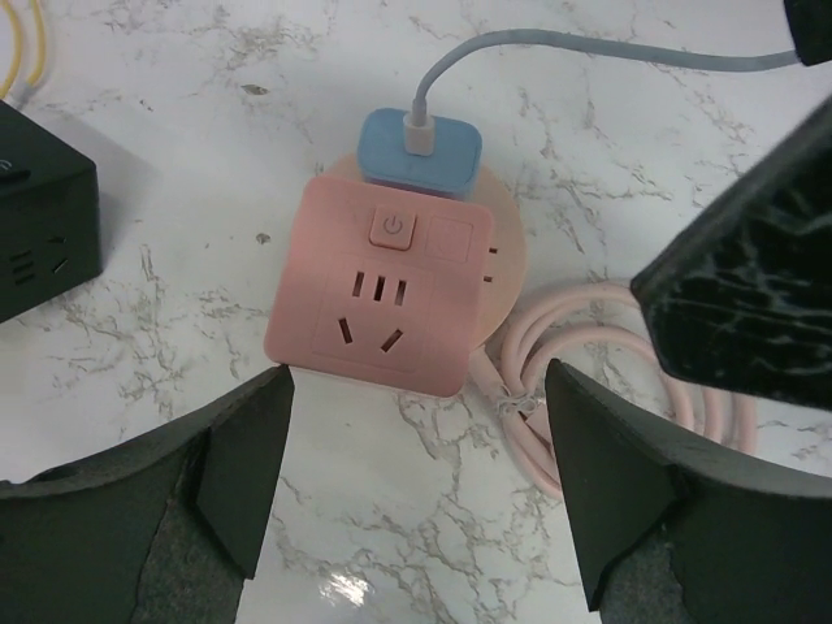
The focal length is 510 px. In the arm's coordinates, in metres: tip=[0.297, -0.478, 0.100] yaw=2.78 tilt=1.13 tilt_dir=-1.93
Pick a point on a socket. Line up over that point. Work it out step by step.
Socket: at (377, 306)
Spot straight below the gripper: (417, 377)
Gap right in the picture ≈ -0.012 m
Gap up in the picture ≈ 0.020 m
Picture right, in the arm's axes = (cos(yaw), sin(yaw)) = (cos(2.78), sin(2.78)) = (-0.935, 0.354)
Picture up, in the arm's axes = (-sin(yaw), cos(yaw)) = (-0.354, -0.935)
Move = gap right * picture right + gap up * picture up = -0.012 * (-0.935, 0.354) + 0.020 * (-0.354, -0.935) = (0.004, -0.023) m
Goal = tip + move = (0.297, -0.478) + (0.004, -0.023) = (0.301, -0.501) m
Distance to move = sqrt(0.004^2 + (-0.023)^2) = 0.023 m
Already lined up (within 0.02 m)? 0.023 >= 0.02, so no
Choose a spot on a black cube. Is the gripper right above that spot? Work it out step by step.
Black cube: at (39, 221)
Spot straight below the gripper: (417, 377)
Gap right in the picture ≈ -0.144 m
Gap up in the picture ≈ 0.063 m
Picture right, in the arm's axes = (cos(yaw), sin(yaw)) = (cos(2.78), sin(2.78)) = (-0.935, 0.354)
Picture up, in the arm's axes = (-sin(yaw), cos(yaw)) = (-0.354, -0.935)
Move = gap right * picture right + gap up * picture up = -0.144 * (-0.935, 0.354) + 0.063 * (-0.354, -0.935) = (0.112, -0.110) m
Goal = tip + move = (0.297, -0.478) + (0.112, -0.110) = (0.409, -0.588) m
Distance to move = sqrt(0.112^2 + (-0.110)^2) = 0.157 m
Lined up (within 0.02 m)? 0.157 >= 0.02, so no
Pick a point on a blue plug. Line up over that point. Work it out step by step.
Blue plug: at (419, 154)
Spot straight below the gripper: (417, 377)
Gap right in the picture ≈ 0.000 m
Gap up in the picture ≈ 0.078 m
Picture right, in the arm's axes = (cos(yaw), sin(yaw)) = (cos(2.78), sin(2.78)) = (-0.935, 0.354)
Picture up, in the arm's axes = (-sin(yaw), cos(yaw)) = (-0.354, -0.935)
Move = gap right * picture right + gap up * picture up = 0.000 * (-0.935, 0.354) + 0.078 * (-0.354, -0.935) = (-0.028, -0.073) m
Goal = tip + move = (0.297, -0.478) + (-0.028, -0.073) = (0.269, -0.551) m
Distance to move = sqrt((-0.028)^2 + (-0.073)^2) = 0.078 m
Already lined up (within 0.02 m)? 0.078 >= 0.02, so no
